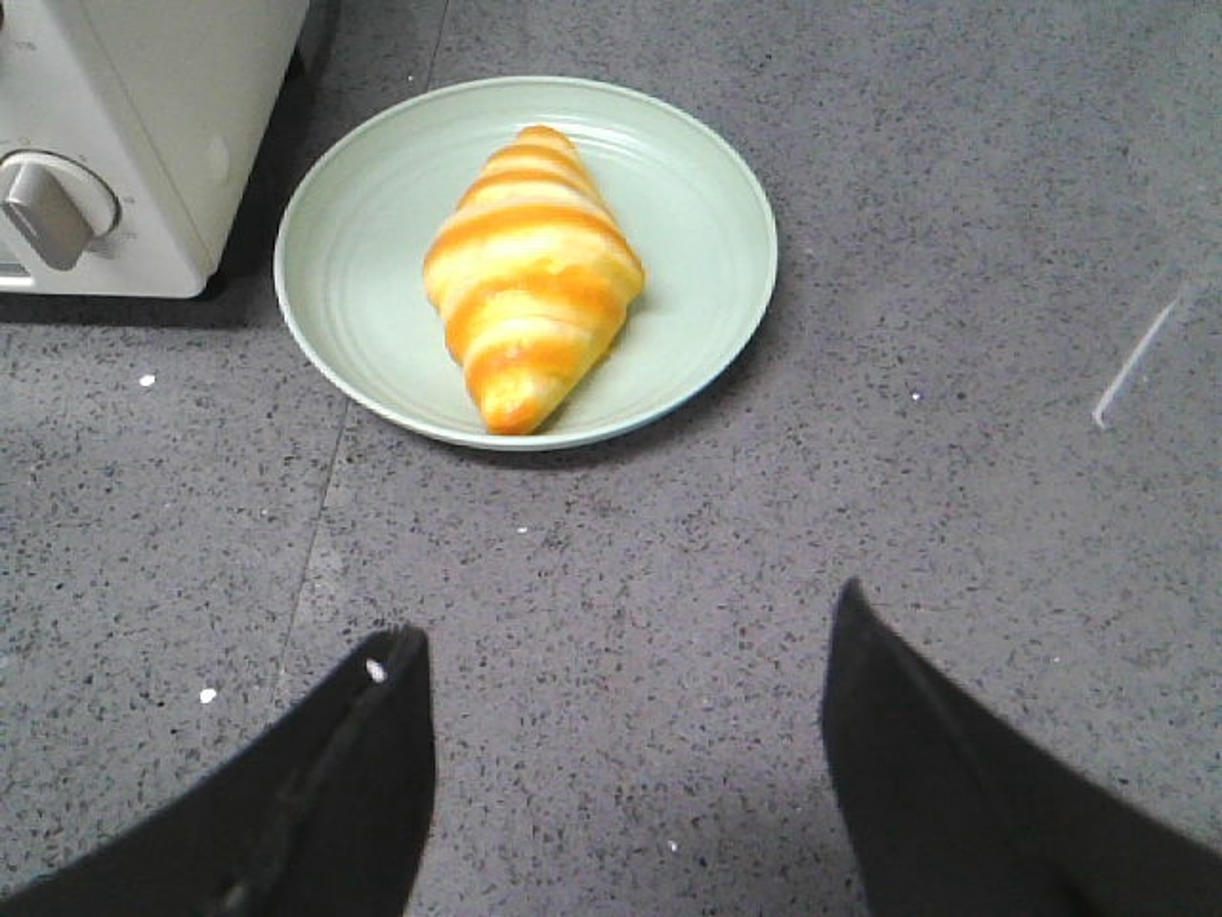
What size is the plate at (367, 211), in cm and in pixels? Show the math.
Physical size: about 19.2 cm
Opposite edges: (275, 263), (776, 263)
Size in the image = 776 - 275 = 501 px
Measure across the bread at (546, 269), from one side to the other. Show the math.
Physical size: about 7.3 cm
Opposite edges: (445, 327), (618, 229)
Size in the image = sqrt((618 - 445)^2 + (327 - 229)^2) = 199 px
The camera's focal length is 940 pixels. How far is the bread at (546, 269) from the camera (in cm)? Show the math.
Depth = focal length * physical size / size in the image = 940 * 7.3 / 199 = 34.5 cm
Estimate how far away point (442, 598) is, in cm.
31.8
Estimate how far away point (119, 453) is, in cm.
35.0
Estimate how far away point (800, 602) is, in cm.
31.7
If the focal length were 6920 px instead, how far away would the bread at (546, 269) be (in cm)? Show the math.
Depth = focal length * physical size / size in the image = 6920 * 7.3 / 199 = 253.8 cm
